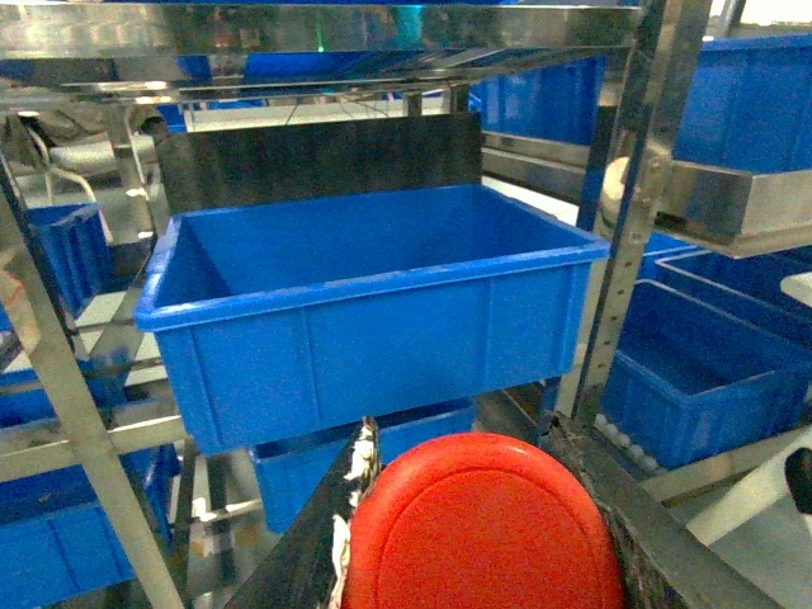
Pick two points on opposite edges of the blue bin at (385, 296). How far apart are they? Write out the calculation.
Physical size ~ 44.4 cm
Edges: (157, 342), (606, 252)
Size in the image = sqrt((606 - 157)**2 + (342 - 252)**2) = 458 px
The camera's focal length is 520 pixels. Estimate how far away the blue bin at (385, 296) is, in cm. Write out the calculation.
Depth = focal length * physical size / size in the image = 520 * 44.4 / 458 = 50.4 cm
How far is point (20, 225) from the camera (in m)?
0.445
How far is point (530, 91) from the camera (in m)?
1.083
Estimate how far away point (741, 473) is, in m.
1.014
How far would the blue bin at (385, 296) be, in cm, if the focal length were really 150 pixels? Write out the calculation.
Depth = focal length * physical size / size in the image = 150 * 44.4 / 458 = 14.5 cm
